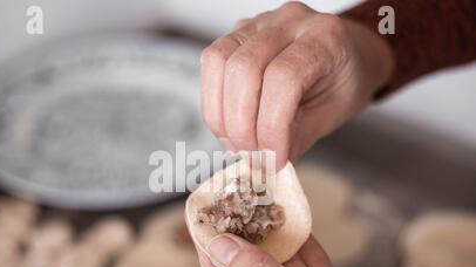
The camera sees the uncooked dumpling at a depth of 65.9cm.
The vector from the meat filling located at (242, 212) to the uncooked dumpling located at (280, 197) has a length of 3.5cm.
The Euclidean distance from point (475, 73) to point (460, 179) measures 11.6cm.
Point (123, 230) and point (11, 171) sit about 11.5cm from each other.
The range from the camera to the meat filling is 63.8cm.
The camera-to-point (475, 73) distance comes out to 94.6cm.
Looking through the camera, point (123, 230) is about 83.1cm away.
